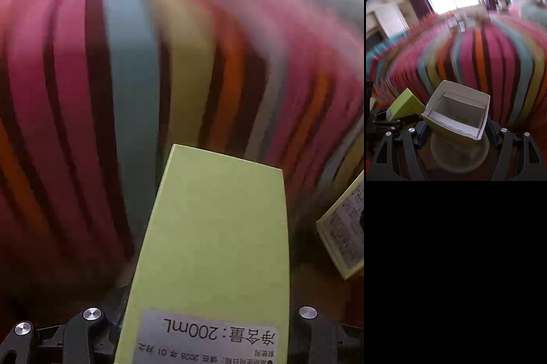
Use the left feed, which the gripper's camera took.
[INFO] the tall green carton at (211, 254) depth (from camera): 7.3 centimeters
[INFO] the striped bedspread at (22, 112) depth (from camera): 13.5 centimeters
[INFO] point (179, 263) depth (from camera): 7.0 centimeters
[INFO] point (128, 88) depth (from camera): 15.2 centimeters
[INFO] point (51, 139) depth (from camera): 15.8 centimeters
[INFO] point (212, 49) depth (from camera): 15.0 centimeters
